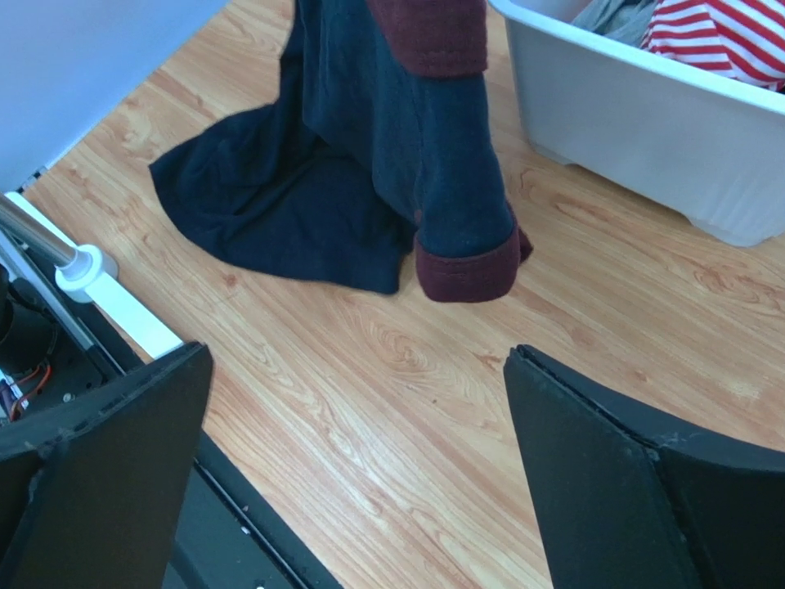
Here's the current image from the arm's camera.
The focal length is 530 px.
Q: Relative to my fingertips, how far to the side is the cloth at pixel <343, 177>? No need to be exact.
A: Left by 14 millimetres
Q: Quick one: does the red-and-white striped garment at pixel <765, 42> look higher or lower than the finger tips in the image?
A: Higher
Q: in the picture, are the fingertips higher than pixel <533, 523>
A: Yes
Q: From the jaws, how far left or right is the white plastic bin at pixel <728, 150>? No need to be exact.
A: Right by 233 millimetres
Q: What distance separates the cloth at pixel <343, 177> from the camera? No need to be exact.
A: 541 millimetres
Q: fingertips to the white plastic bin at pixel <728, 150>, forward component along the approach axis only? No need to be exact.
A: 196 millimetres
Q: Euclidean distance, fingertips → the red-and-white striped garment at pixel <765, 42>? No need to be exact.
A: 338 millimetres
